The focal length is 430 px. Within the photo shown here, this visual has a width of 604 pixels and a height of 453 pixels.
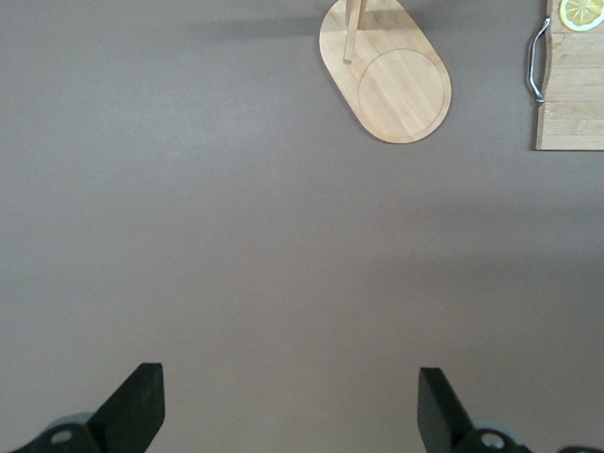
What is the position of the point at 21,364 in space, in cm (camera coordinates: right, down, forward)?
(-45.0, 22.1, 70.8)

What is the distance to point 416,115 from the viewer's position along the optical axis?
59.8 cm

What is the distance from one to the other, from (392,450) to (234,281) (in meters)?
0.375

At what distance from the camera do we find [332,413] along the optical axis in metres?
0.689

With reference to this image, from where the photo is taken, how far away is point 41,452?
109mm

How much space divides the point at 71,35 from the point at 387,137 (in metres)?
0.470

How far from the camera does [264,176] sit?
0.635 meters

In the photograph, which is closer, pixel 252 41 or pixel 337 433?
pixel 252 41

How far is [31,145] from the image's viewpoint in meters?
0.650

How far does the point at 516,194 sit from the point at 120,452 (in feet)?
2.040

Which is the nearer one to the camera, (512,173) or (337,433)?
(512,173)

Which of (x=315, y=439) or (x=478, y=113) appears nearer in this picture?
(x=478, y=113)

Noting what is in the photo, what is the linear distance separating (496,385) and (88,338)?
64.5cm

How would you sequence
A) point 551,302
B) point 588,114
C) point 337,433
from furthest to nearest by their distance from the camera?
1. point 337,433
2. point 551,302
3. point 588,114

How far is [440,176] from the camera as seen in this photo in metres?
0.619

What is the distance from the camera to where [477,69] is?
0.592 m

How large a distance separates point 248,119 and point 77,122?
0.251 metres

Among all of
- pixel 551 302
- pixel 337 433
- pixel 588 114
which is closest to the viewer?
pixel 588 114

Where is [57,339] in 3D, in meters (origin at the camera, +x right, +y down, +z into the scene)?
(-0.387, 0.179, 0.698)

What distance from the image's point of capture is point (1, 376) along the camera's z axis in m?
0.714

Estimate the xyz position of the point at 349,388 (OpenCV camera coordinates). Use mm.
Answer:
(75, 256, 680)

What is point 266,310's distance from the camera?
0.668 meters

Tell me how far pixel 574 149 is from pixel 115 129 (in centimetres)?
65.3
